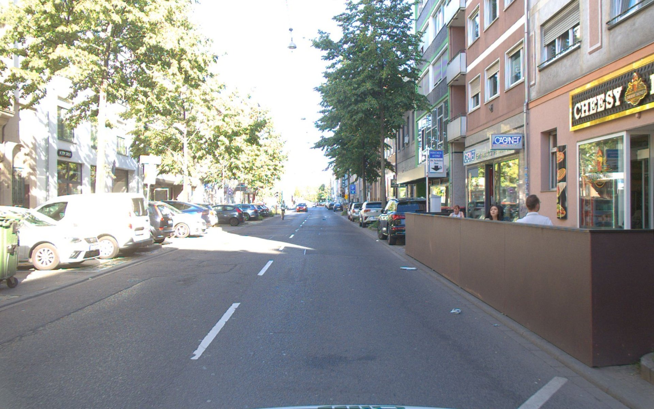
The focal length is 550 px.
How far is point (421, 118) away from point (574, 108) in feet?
73.3

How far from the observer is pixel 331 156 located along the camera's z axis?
44.6 m

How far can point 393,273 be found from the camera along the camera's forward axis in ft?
39.6

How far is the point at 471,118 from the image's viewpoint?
82.0 ft

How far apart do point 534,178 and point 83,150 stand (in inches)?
886

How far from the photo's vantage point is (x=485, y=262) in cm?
879

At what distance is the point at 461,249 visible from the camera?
1031 cm

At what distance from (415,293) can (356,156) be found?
31.9 meters

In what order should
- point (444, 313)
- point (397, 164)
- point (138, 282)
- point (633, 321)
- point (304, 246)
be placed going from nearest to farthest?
1. point (633, 321)
2. point (444, 313)
3. point (138, 282)
4. point (304, 246)
5. point (397, 164)

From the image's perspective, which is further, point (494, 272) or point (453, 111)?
point (453, 111)

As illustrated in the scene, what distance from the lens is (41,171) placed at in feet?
79.8

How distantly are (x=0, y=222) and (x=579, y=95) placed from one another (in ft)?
44.2

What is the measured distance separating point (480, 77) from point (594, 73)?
33.4 feet

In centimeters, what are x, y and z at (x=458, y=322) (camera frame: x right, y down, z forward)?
(164, 151, 717)

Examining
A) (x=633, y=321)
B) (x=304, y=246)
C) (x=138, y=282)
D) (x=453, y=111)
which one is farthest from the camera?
(x=453, y=111)

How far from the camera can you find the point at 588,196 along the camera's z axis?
1430cm

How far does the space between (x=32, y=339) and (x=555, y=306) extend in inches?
236

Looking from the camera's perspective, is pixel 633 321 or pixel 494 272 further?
pixel 494 272

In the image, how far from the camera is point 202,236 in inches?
1001

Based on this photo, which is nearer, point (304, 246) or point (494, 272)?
point (494, 272)

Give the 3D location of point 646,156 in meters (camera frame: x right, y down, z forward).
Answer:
(7.37, -0.99, 12.91)

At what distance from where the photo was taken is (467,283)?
9.90 metres

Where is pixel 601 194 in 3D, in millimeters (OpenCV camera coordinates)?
(6905, -165, 14124)
